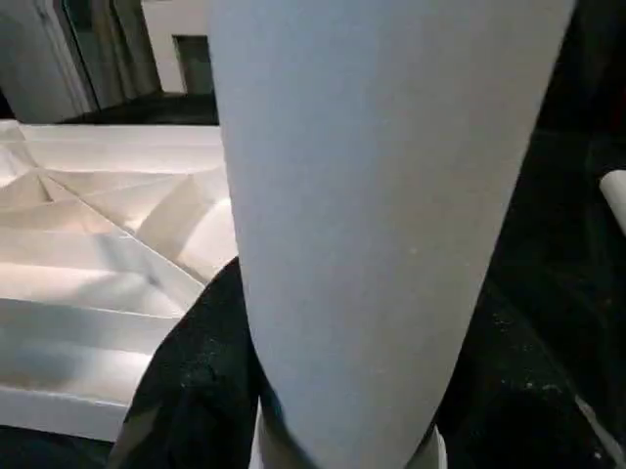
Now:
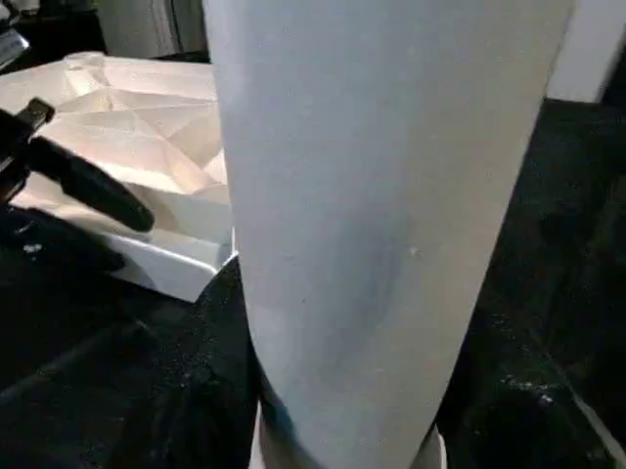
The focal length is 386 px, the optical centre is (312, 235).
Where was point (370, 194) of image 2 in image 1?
out of view
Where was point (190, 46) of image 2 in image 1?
[106, 95]
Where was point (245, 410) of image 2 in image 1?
on the gripper
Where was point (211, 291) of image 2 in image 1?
on the gripper
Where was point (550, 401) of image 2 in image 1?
on the gripper
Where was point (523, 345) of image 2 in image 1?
on the gripper
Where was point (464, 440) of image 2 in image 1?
on the gripper
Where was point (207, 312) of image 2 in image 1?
on the gripper
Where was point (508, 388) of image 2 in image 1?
on the gripper
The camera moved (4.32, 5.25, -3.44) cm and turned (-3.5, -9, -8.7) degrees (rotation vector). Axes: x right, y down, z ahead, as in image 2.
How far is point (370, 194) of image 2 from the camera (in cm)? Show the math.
In image 1: out of view, so can't triangulate
Depth by eye ≈ 4.8 cm
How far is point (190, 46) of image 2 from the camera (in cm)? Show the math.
In image 1: (106, 95)
Lens distortion: small
Without the rotation = (106, 95) rotated by (3.5, 9, 8.7) degrees = (198, 53)
Disparity in x = 198 − 190 = 8 px, too small to triangulate
Depth by eye ≈ 169.0 cm
